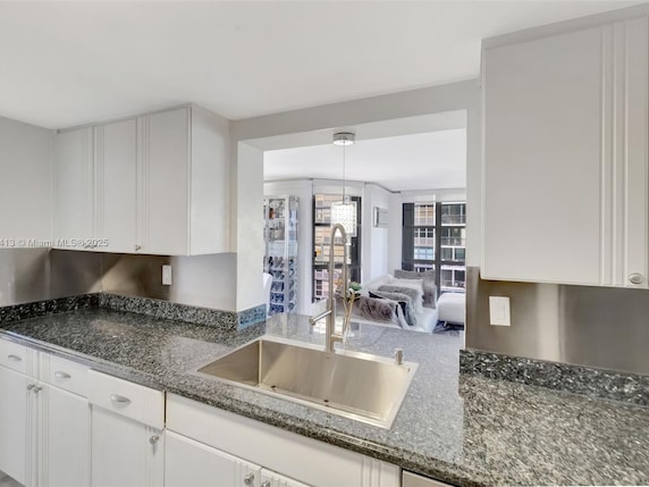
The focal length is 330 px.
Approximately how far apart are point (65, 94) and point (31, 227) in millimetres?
979

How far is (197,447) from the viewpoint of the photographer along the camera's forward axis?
123cm

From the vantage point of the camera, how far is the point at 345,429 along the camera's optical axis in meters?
0.98

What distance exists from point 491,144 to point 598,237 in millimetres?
440

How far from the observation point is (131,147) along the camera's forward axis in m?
1.89

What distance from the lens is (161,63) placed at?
1.33 metres

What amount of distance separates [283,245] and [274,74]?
11.9 ft

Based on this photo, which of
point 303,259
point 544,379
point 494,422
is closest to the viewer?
point 494,422

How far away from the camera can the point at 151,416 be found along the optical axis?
132 cm

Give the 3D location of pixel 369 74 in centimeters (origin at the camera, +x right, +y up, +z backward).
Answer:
(19, 73, -140)

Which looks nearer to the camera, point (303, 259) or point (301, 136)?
point (301, 136)

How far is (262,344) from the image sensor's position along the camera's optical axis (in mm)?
1772

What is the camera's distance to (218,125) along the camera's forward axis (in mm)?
1922

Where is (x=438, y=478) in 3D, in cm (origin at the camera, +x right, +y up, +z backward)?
(30, -62, -86)

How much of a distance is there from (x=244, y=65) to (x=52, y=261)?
6.45 ft

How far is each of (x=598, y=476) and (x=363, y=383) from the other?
2.83 feet

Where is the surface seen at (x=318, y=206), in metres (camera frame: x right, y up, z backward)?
(-0.10, 0.58, -5.02)

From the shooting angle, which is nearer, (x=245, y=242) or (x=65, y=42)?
(x=65, y=42)

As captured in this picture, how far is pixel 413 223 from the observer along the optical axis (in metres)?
6.66

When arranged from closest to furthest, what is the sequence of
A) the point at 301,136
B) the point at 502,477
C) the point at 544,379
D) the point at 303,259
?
the point at 502,477
the point at 544,379
the point at 301,136
the point at 303,259

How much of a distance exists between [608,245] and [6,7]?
200 centimetres

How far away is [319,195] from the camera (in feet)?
16.4

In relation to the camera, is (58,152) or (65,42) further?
(58,152)
